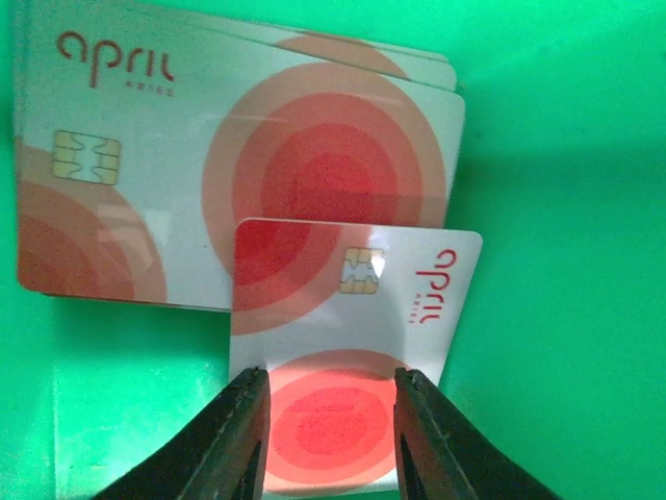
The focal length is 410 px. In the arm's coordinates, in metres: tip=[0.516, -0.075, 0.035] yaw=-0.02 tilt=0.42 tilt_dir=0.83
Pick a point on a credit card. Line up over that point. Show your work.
Credit card: pixel (354, 345)
Where the gripper would land: (327, 382)
Error right in the image ≈ 0.006 m
Error up in the image ≈ 0.010 m
Image right, in the arm's axes = (cos(yaw), sin(yaw)) = (cos(-0.02), sin(-0.02)) = (1.000, -0.020)
Image up, in the arm's axes = (-sin(yaw), cos(yaw)) = (0.020, 1.000)
Move = error right × image right + error up × image up = 0.006 × (1.000, -0.020) + 0.010 × (0.020, 1.000) = (0.006, 0.010) m
Goal = tip + move = (0.516, -0.075) + (0.006, 0.010) = (0.522, -0.065) m
Length of the move = √(0.006² + 0.010²) = 0.012 m
Lined up before moving (within 0.02 m)? 0.012 < 0.02, so yes
